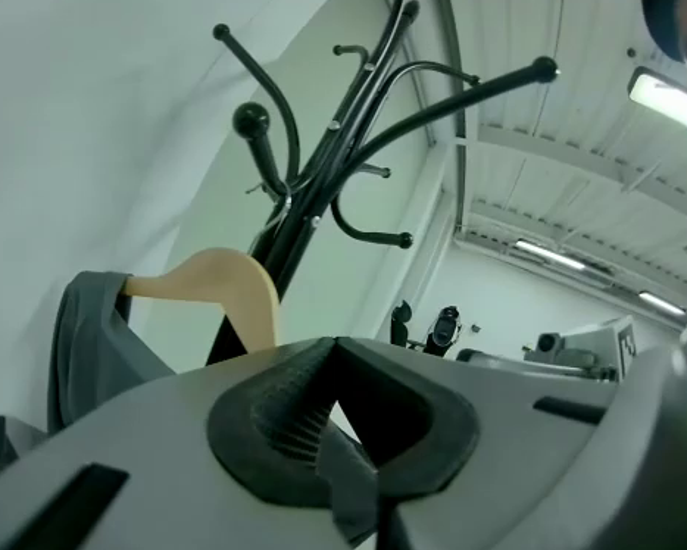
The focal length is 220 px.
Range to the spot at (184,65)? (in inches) 8.1 in
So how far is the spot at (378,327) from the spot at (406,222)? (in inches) 36.3 in
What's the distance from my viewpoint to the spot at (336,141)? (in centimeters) 20.4 cm
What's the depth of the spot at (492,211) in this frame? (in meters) 3.056 m
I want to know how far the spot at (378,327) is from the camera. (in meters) 1.900 m
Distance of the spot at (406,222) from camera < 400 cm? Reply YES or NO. YES
